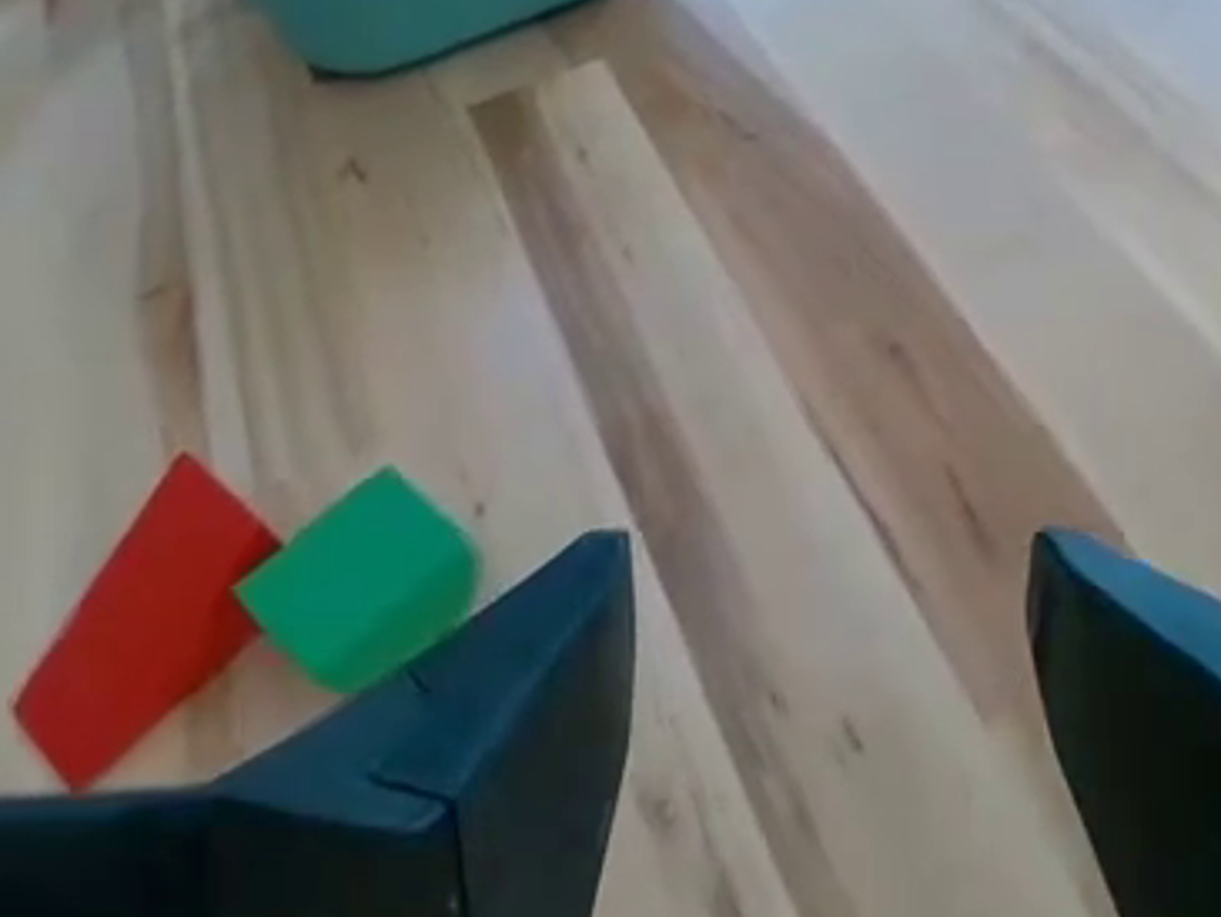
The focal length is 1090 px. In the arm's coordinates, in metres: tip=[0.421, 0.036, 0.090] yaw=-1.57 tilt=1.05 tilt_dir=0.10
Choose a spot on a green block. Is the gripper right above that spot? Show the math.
Green block: pixel (356, 597)
Going straight down, the gripper lands at: (903, 863)
Gap right in the picture ≈ -0.099 m
Gap up in the picture ≈ 0.046 m
Picture right, in the arm's axes = (cos(yaw), sin(yaw)) = (cos(-1.57), sin(-1.57)) = (0.001, -1.000)
Picture up, in the arm's axes = (-sin(yaw), cos(yaw)) = (1.000, 0.001)
Move = gap right · picture right + gap up · picture up = -0.099 · (0.001, -1.000) + 0.046 · (1.000, 0.001) = (0.046, 0.099) m
Target = tip + move = (0.421, 0.036) + (0.046, 0.099) = (0.467, 0.135) m
Distance to move = √(0.046² + 0.099²) = 0.109 m
Lined up (within 0.02 m)? 0.109 ≥ 0.02, so no
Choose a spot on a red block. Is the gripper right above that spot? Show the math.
Red block: pixel (155, 634)
Going straight down, the gripper lands at: (903, 863)
Gap right in the picture ≈ -0.144 m
Gap up in the picture ≈ 0.044 m
Picture right, in the arm's axes = (cos(yaw), sin(yaw)) = (cos(-1.57), sin(-1.57)) = (0.001, -1.000)
Picture up, in the arm's axes = (-sin(yaw), cos(yaw)) = (1.000, 0.001)
Move = gap right · picture right + gap up · picture up = -0.144 · (0.001, -1.000) + 0.044 · (1.000, 0.001) = (0.044, 0.144) m
Target = tip + move = (0.421, 0.036) + (0.044, 0.144) = (0.465, 0.180) m
Distance to move = √(0.044² + 0.144²) = 0.151 m
Lined up (within 0.02 m)? 0.151 ≥ 0.02, so no
